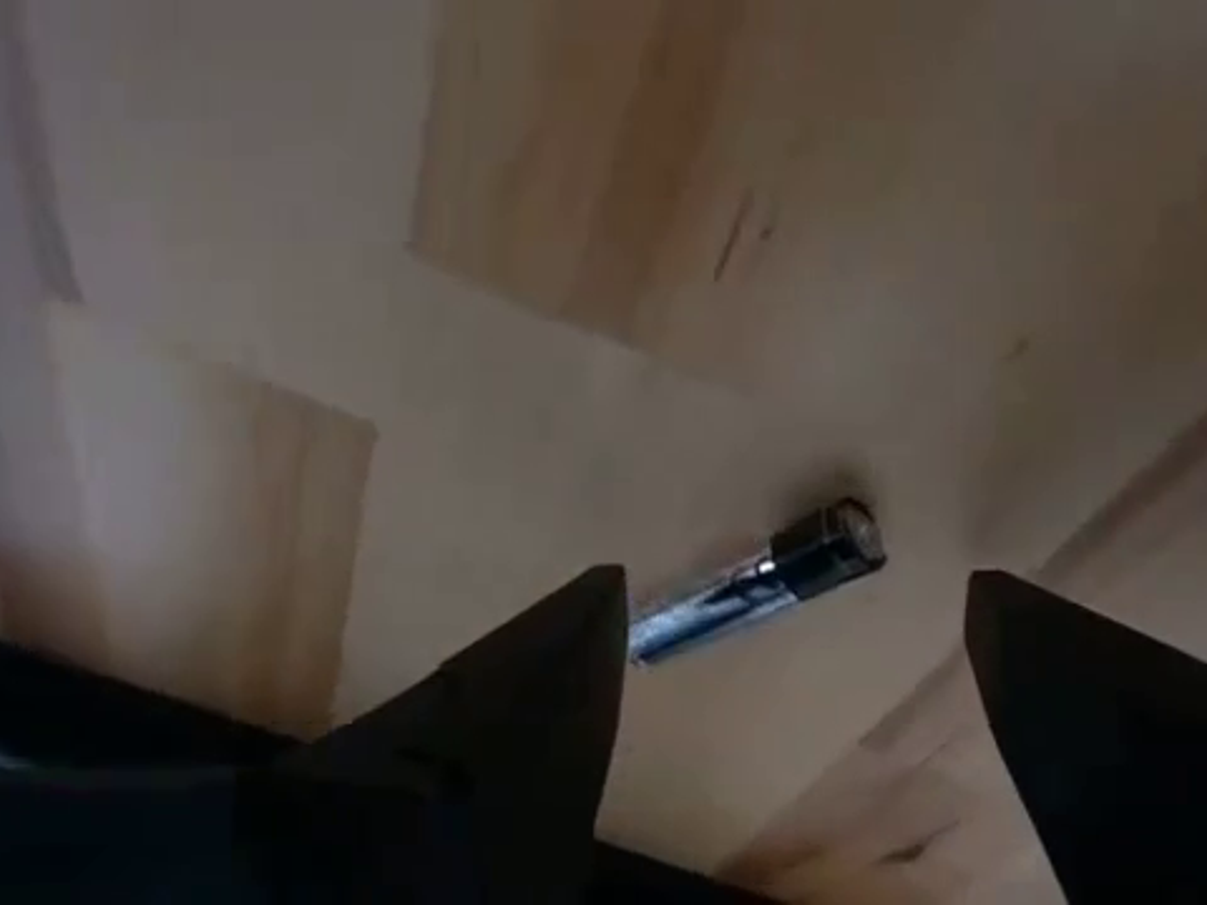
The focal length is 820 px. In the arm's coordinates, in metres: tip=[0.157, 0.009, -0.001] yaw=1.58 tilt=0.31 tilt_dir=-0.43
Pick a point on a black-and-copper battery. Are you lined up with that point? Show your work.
Black-and-copper battery: at (823, 551)
Spot straight below the gripper: (797, 587)
Gap right in the picture ~ 0.003 m
Gap up in the picture ~ 0.007 m
Picture right, in the arm's axes = (cos(yaw), sin(yaw)) = (cos(1.58), sin(1.58)) = (-0.009, 1.000)
Picture up, in the arm's axes = (-sin(yaw), cos(yaw)) = (-1.000, -0.009)
Move = gap right * picture right + gap up * picture up = 0.003 * (-0.009, 1.000) + 0.007 * (-1.000, -0.009) = (-0.007, 0.003) m
Target = tip + move = (0.157, 0.009) + (-0.007, 0.003) = (0.150, 0.012) m
Distance to move = sqrt((-0.007)**2 + 0.003**2) = 0.008 m
Lined up (within 0.02 m)? 0.008 < 0.02, so yes
